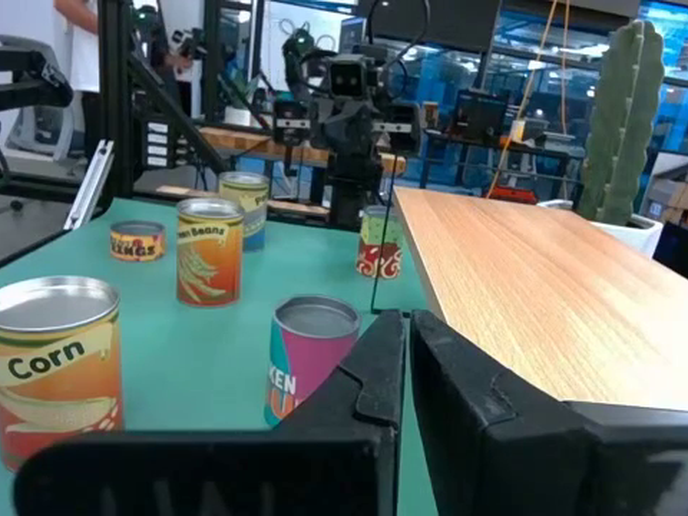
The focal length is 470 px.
How far does the hand have to reach forward to get level with the orange can @ (209, 230)?
[1] 61.3 centimeters
[2] 111.5 centimeters
[3] 33.7 centimeters
[4] 18.5 centimeters

3

Left or right: where is the orange can @ (209, 230) relative to the jaws?
[1] left
[2] right

1

sideways offset the bare silver lid @ (53, 303) vs gripper
[1] right 19.2 centimeters
[2] left 19.2 centimeters

2

Along the direction of approach, how far does the bare silver lid @ (53, 303) lie ahead of the tips?
[1] 8.7 centimeters
[2] 14.2 centimeters
[3] 5.4 centimeters

2

